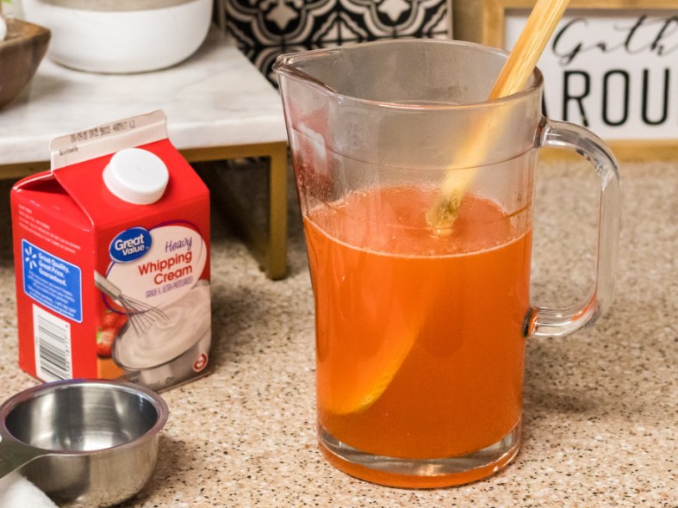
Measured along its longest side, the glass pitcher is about 8.1 in.
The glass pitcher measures 5.6 in across.
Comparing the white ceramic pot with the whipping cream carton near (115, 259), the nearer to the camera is the whipping cream carton.
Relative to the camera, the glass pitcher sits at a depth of 32.7 in.
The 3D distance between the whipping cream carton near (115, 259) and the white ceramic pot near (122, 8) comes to 9.0 in.
